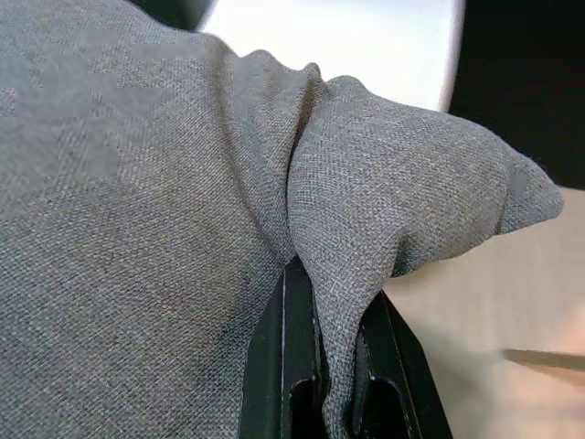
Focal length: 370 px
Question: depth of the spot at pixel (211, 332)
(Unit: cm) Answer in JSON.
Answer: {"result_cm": 8.9}

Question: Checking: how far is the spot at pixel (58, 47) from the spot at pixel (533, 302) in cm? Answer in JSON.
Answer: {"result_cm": 94.3}

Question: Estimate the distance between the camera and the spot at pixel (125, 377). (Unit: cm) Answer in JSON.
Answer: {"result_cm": 7.7}

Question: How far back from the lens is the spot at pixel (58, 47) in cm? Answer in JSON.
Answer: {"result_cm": 12.9}

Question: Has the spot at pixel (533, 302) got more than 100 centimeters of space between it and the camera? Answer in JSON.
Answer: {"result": false}

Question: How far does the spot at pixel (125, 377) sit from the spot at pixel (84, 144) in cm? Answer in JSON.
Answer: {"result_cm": 6.1}

